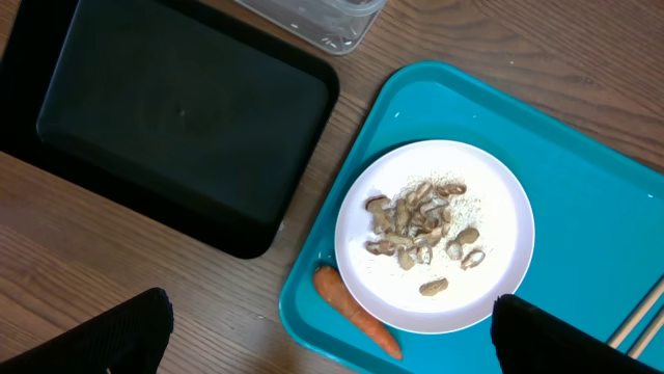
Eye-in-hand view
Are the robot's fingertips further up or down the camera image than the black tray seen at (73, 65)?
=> In the camera image, the robot's fingertips appear further down.
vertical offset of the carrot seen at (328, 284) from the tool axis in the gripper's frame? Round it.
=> The TCP, moving up or down in gripper coordinates to center on the carrot seen at (328, 284), needs to go 14 centimeters down.
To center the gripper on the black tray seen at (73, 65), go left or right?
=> Left!
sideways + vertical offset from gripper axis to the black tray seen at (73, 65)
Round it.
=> Move the gripper 25 centimeters to the left and 4 centimeters up.
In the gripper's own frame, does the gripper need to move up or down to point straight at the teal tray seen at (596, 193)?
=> To aim directly at the teal tray seen at (596, 193), the end effector must shift, in its own frame, down.
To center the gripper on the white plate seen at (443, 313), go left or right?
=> Right!
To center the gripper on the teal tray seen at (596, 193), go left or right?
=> Right!
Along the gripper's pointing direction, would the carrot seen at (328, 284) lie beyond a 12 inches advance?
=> No
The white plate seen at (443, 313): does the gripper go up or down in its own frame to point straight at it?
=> You'd move down.
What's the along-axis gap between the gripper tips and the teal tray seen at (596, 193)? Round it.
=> About 22 centimeters, forward only.
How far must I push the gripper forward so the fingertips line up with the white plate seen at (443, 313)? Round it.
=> Looks like 18 centimeters.
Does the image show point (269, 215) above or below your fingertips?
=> Point (269, 215) appears above the fingertips in the image.
